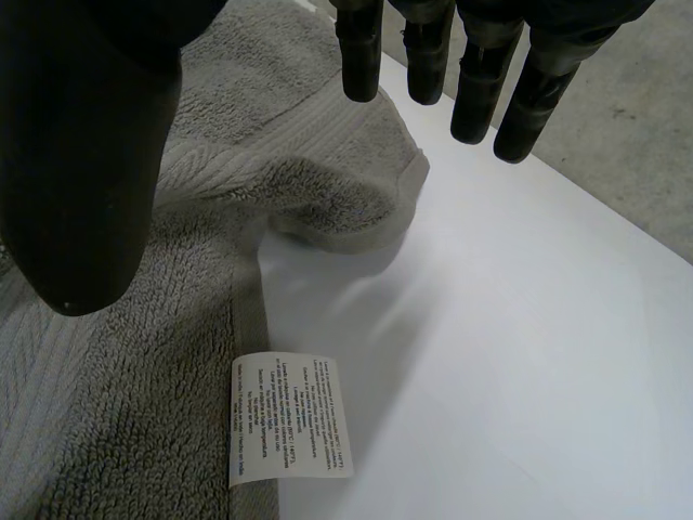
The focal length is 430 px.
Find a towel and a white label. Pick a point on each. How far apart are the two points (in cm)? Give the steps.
Towel: pixel (114, 394), depth ≈ 13.7 cm
White label: pixel (273, 387), depth ≈ 16.1 cm
Difference in the image plane ≈ 4.8 cm
Depth difference = 16.1 − 13.7 = 2.4 cm
Distance = √(difference in the image plane² + depth difference²) = √(4.8² + 2.4²) = 5.4 cm
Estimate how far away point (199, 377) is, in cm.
15.4
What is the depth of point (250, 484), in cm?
13.9
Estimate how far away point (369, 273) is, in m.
0.253
